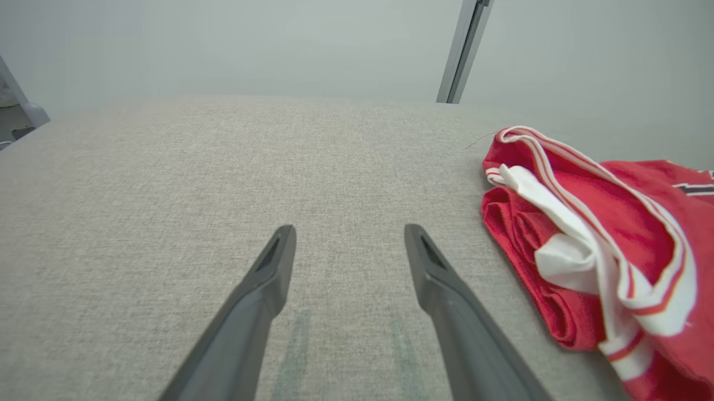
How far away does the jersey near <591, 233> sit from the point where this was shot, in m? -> It's 0.148 metres away.
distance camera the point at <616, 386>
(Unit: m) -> Roughly 0.127 metres.
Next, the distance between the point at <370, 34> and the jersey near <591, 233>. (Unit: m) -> 0.572 metres
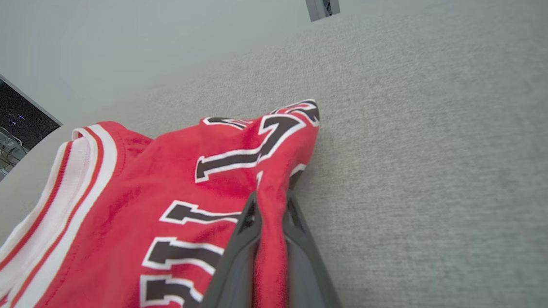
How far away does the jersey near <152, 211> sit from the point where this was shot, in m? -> It's 0.126 metres away.
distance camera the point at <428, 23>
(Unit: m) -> Roughly 0.192 metres.
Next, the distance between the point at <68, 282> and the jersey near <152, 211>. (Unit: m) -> 0.059 metres
